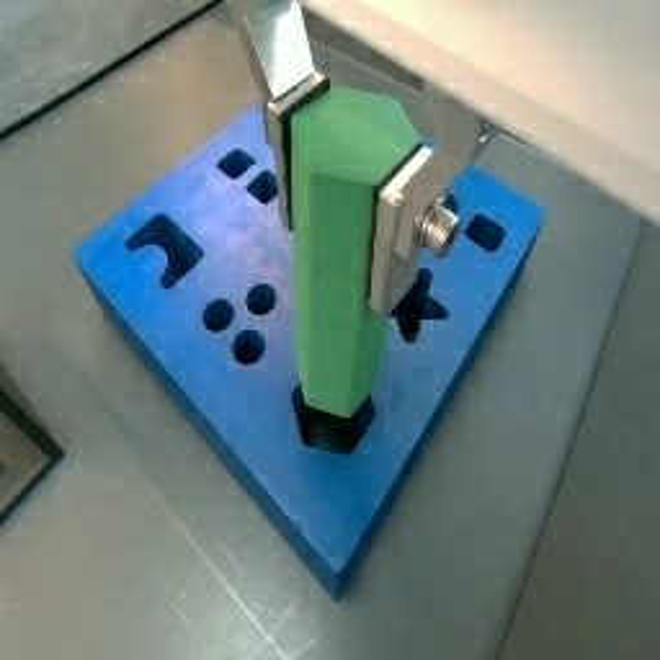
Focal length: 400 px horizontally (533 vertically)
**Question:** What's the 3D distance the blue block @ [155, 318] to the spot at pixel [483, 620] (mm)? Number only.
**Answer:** 222

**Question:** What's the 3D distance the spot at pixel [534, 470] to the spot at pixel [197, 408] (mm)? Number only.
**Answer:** 203

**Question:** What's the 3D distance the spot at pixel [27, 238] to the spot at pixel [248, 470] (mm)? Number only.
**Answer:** 285

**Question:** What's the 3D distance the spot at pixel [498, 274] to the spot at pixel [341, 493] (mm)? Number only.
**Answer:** 147

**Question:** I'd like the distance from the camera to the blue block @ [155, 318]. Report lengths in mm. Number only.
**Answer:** 240

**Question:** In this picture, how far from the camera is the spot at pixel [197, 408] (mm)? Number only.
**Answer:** 214

